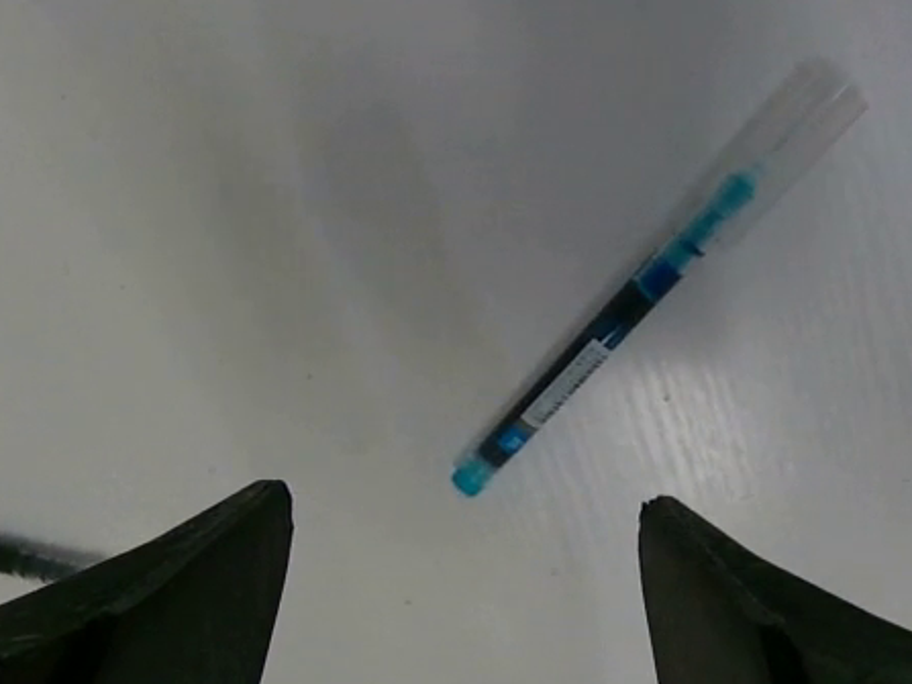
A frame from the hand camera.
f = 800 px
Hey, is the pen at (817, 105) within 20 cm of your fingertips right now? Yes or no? yes
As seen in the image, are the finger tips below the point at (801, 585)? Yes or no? no
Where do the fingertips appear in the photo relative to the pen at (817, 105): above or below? below
